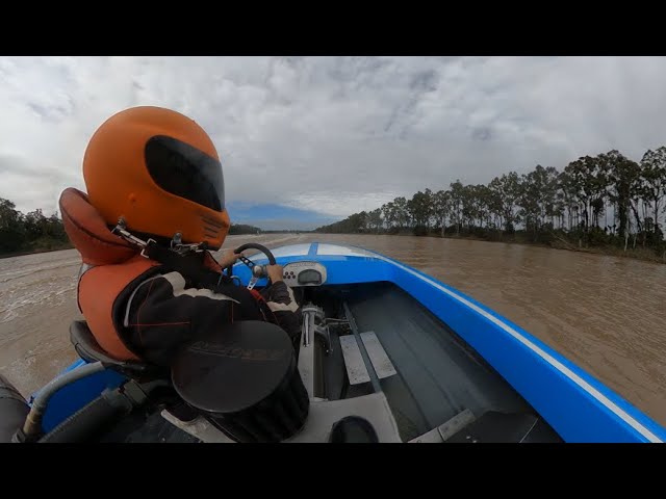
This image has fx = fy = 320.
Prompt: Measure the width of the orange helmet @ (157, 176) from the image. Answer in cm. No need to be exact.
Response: About 28cm across.

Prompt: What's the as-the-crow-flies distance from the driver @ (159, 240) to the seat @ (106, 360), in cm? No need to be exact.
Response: Approximately 25cm.

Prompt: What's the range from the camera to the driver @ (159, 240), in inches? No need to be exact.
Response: Around 28in.

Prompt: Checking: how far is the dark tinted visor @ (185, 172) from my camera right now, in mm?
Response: Its depth is about 709mm.

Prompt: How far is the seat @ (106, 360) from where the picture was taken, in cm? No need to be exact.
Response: 61cm, roughly.

